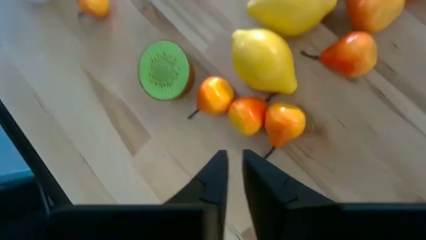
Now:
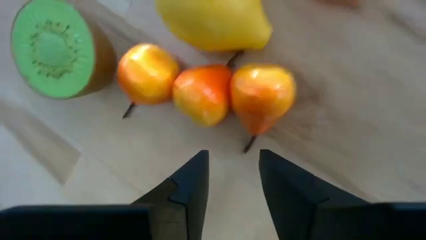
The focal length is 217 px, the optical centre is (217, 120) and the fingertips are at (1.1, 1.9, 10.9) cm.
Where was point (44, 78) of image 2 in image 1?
[154, 85]
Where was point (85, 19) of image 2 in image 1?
[187, 58]
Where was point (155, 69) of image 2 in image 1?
[221, 94]
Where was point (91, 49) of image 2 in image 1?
[187, 75]
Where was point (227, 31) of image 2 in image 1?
[271, 82]
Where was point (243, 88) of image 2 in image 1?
[273, 116]
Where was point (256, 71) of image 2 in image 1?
[283, 108]
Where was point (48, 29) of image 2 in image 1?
[164, 58]
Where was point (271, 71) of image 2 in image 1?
[293, 110]
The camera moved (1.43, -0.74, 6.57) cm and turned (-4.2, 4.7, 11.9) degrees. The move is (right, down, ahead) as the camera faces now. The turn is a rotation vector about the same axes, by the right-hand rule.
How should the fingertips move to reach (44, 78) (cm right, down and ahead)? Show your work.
In image 1: (154, 85)
Lens distortion: small
Without the rotation = (154, 85) rotated by (4.2, -4.7, -11.9) degrees = (125, 84)
Disparity in x = 125 - 44 = 81 px
Pixels from centre = 125 - 217 = -92 px
Depth = (focal length * move right - pixels from centre * move ahead) / disparity = (217 * 1.43 - (-92) * 6.57) / 81 = (310.31 - (-604.44)) / 81 = 914.75 / 81 = 11.3 cm
Right of the camera ≈ -9.2 cm
Down from the camera ≈ -2.2 cm
From the fingertips = (right, down, depth) - fingertips = (-9.2, -2.2, 11.3) - (1.1, 1.9, 10.9) = (-10.3, -4.1, 0.4) cm
Would the fingertips close on that exact spot? no
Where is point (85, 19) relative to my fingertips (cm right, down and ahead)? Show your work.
In image 1: (187, 58)
Lens distortion: small
Without the rotation = (187, 58) rotated by (4.2, -4.7, -11.9) degrees = (153, 49)
Disparity in x = 153 - 85 = 68 px
Pixels from centre = 153 - 217 = -64 px
Depth = (focal length * move right - pixels from centre * move ahead) / disparity = (217 * 1.43 - (-64) * 6.57) / 68 = (310.31 - (-420.48)) / 68 = 730.79 / 68 = 10.7 cm
Right of the camera = (x - centre x) * depth / focal length = (85 - 217) * 10.7 / 217 = -6.5 cm
Down from the camera = (y - centre y) * depth / focal length = (19 - 120) * 10.7 / 217 = -5.0 cm
From the fingertips = (right, down, depth) - fingertips = (-6.5, -5.0, 10.7) - (1.1, 1.9, 10.9) = (-7.6, -6.9, -0.2) cm
Would the fingertips close on that exact spot? no
